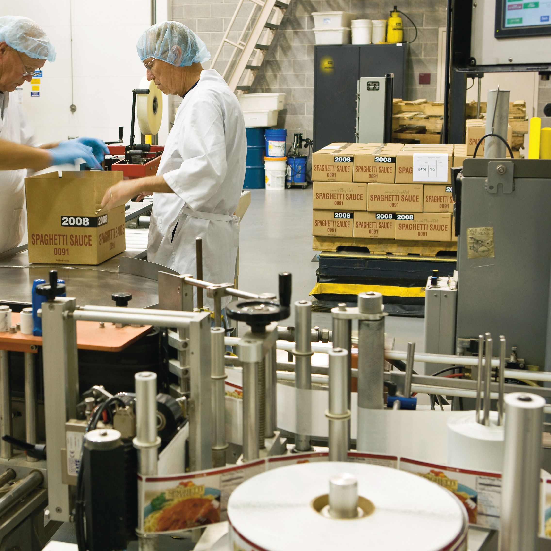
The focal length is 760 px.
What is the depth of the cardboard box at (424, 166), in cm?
445.3
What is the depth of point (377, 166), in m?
4.56
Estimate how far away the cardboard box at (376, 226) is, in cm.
461.7
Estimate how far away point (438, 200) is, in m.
4.47
